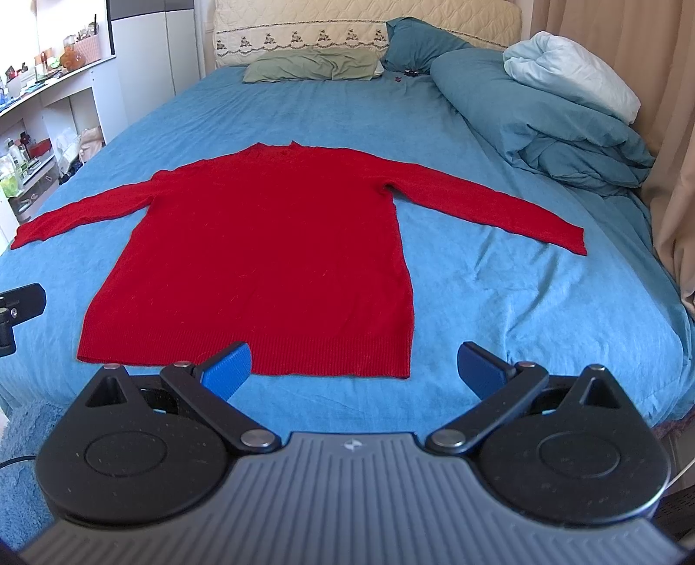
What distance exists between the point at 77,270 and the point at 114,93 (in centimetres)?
104.0

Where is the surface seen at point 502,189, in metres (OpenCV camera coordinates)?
(0.325, -0.197, 0.649)

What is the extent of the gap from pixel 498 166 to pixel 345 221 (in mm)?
474

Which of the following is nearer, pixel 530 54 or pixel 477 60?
pixel 530 54

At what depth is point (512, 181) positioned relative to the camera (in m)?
0.672

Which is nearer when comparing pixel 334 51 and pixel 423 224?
pixel 423 224

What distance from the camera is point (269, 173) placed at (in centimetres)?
61.4

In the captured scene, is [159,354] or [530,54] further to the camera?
[530,54]

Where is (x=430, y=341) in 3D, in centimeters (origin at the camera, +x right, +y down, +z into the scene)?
(8.7, 7.3, 36.3)

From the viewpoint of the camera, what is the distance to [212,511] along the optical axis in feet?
0.126

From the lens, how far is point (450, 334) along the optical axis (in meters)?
0.372

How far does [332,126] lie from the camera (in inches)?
33.81

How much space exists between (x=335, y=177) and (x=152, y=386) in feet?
1.898

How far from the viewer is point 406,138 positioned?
0.826 m

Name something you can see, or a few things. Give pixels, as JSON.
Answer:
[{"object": "curtain", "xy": [669, 130]}]

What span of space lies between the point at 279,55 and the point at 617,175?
159.6 cm

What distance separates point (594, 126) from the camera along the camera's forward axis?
592mm

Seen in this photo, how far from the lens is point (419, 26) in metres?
1.350
